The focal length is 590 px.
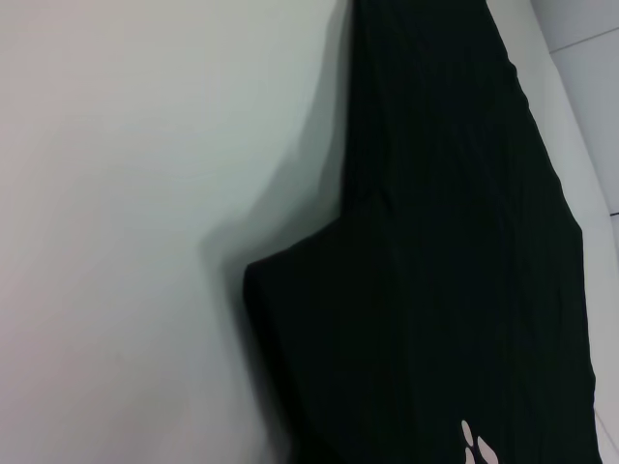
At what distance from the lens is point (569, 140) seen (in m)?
0.859

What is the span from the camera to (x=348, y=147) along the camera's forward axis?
272mm

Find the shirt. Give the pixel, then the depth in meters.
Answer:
(455,272), 0.345 meters

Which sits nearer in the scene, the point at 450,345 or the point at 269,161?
the point at 269,161

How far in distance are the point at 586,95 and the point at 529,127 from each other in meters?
0.427

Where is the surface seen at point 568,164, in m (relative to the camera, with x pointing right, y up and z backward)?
(0.355, 0.094, -0.795)

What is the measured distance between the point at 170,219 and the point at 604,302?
0.792m

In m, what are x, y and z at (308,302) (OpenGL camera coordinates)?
(0.002, -0.023, -0.203)

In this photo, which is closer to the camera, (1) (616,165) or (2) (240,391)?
(2) (240,391)

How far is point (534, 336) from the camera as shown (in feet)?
1.504

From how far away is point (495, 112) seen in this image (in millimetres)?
499

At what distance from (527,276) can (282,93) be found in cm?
32.5

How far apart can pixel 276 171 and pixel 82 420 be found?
11.4 cm

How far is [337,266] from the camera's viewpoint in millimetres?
225

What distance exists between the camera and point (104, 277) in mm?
145

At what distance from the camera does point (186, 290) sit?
0.167 metres

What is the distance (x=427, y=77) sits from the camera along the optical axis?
1.224ft

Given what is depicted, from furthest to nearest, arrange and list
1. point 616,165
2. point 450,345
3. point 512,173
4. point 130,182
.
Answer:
1. point 616,165
2. point 512,173
3. point 450,345
4. point 130,182
